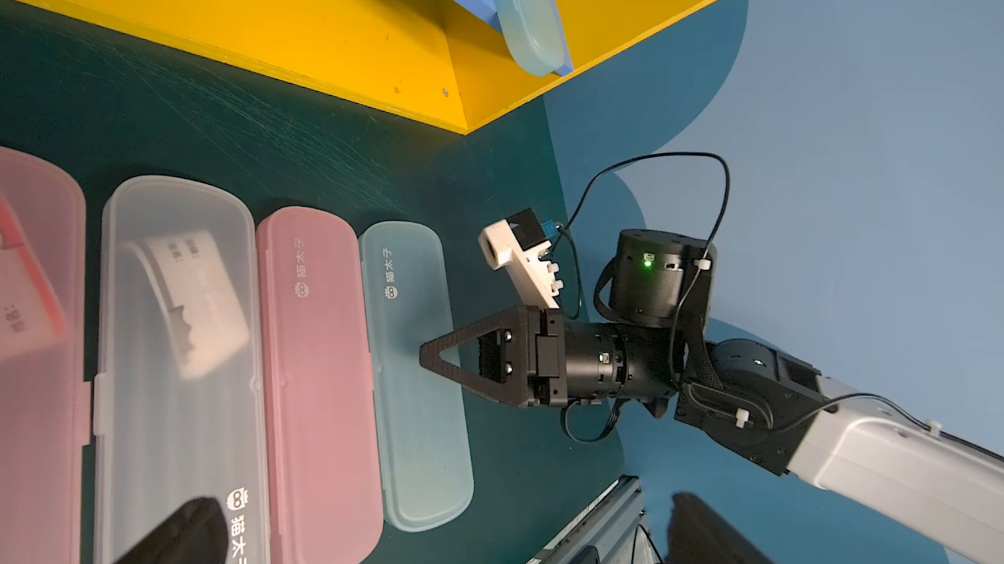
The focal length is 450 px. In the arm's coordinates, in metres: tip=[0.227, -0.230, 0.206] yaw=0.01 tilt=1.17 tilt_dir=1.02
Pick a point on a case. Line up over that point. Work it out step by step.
Case: pixel (325, 465)
Spot straight below the gripper: (130, 485)
Gap right in the picture ~ 0.105 m
Gap up in the picture ~ 0.007 m
Picture right, in the arm's axes = (cos(yaw), sin(yaw)) = (cos(0.01), sin(0.01)) = (1.000, 0.010)
Picture up, in the arm's axes = (-sin(yaw), cos(yaw)) = (-0.010, 1.000)
Move = gap right * picture right + gap up * picture up = 0.105 * (1.000, 0.010) + 0.007 * (-0.010, 1.000) = (0.105, 0.008) m
Target = tip + move = (0.227, -0.230) + (0.105, 0.008) = (0.332, -0.222) m
Length of the move = sqrt(0.105**2 + 0.008**2) = 0.105 m
Lined up already (within 0.02 m)? 0.105 >= 0.02, so no
